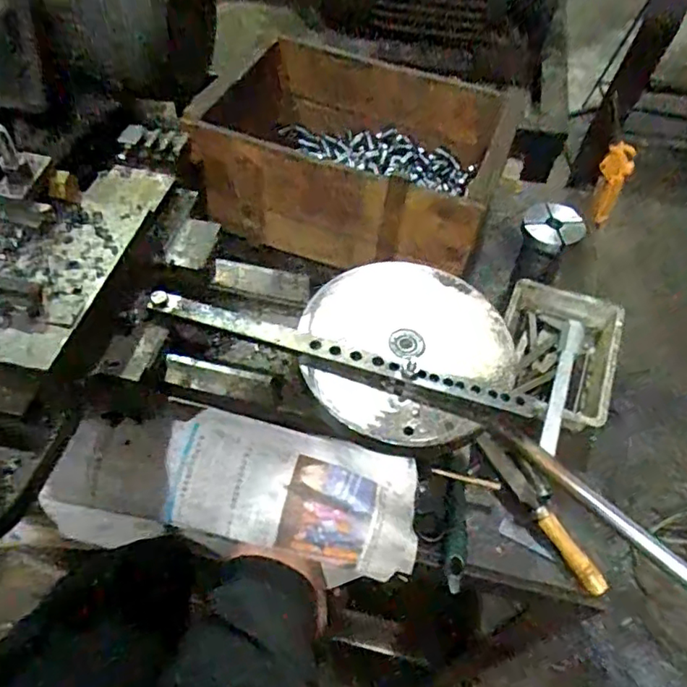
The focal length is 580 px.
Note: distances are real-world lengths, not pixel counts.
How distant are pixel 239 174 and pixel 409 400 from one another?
345mm

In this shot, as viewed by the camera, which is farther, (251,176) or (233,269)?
(251,176)

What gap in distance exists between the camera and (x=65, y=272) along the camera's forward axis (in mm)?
459

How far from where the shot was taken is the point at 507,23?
788 millimetres

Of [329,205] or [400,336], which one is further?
[329,205]

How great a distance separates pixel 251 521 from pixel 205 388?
14.6 cm

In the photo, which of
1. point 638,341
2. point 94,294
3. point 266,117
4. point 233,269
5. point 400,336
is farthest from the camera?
point 638,341

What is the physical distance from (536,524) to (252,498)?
0.273 metres

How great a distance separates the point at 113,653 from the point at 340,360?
340 mm

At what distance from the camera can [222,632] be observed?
0.536 meters

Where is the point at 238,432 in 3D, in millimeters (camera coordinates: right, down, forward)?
(-102, 86, 564)

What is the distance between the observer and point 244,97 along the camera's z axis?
789 mm

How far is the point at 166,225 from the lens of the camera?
0.538 meters

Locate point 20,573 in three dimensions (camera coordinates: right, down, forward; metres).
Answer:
(-0.665, 0.473, 1.195)

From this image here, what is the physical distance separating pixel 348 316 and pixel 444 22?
586 mm

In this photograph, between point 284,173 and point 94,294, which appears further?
point 284,173

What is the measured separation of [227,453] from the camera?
0.559 m

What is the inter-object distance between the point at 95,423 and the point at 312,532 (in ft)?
0.746

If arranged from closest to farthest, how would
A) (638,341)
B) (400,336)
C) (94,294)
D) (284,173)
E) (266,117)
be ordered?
(94,294), (400,336), (284,173), (266,117), (638,341)

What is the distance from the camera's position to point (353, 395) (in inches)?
18.64

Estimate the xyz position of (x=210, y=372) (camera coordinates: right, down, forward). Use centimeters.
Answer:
(-11.4, 2.5, 49.9)

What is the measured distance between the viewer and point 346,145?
2.672ft

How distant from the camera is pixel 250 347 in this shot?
1.751 ft
